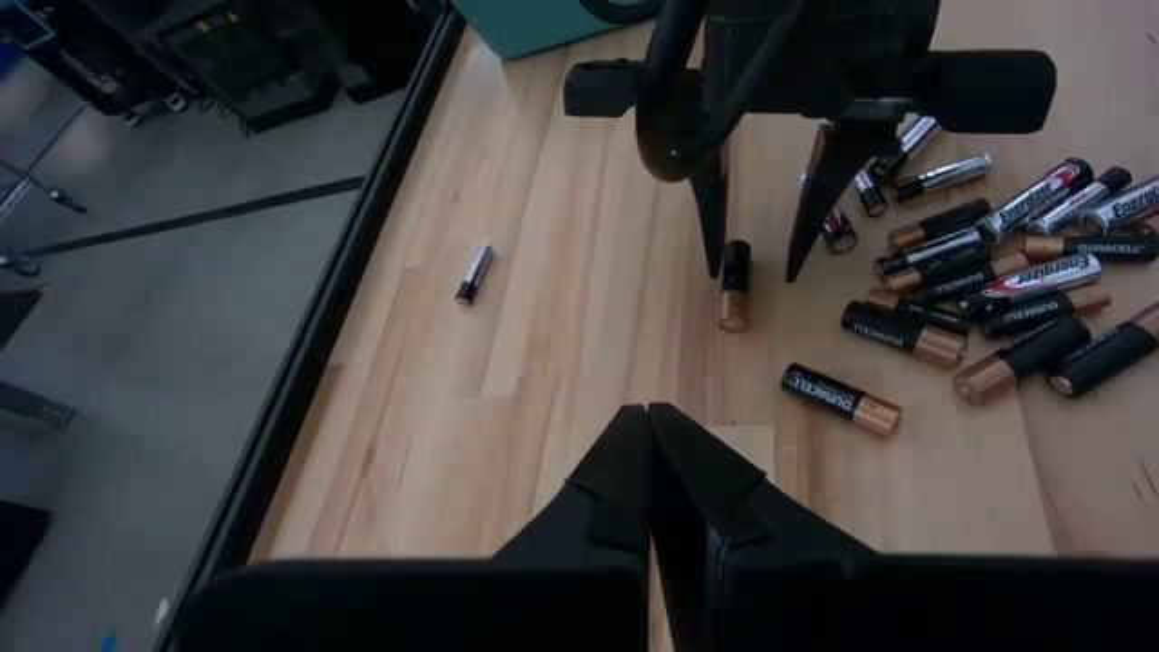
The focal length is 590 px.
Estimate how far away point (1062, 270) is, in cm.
23.5
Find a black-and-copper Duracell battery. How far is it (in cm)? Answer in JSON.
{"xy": [810, 386], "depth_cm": 25.0}
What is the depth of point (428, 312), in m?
0.387
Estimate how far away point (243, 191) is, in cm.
246.9
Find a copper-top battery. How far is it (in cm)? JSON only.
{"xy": [882, 326], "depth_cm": 25.2}
